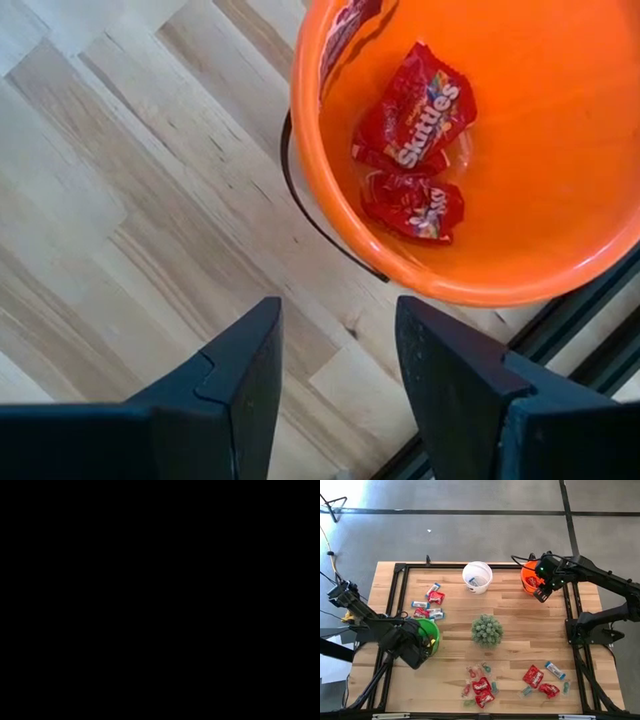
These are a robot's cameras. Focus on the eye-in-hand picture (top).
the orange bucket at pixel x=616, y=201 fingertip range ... 159 mm
